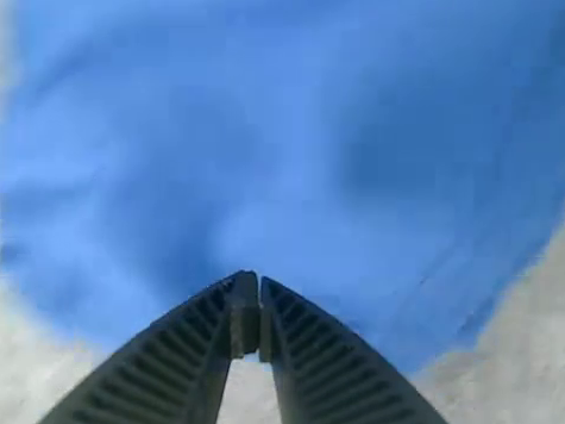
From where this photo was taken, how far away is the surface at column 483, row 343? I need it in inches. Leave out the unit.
7.9

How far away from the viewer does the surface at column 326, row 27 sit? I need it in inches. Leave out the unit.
6.4

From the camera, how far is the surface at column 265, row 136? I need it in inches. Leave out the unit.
6.9

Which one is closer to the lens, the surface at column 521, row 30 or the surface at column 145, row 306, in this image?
surface at column 521, row 30

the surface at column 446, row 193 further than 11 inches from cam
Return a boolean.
false

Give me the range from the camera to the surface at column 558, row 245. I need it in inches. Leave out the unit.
7.3

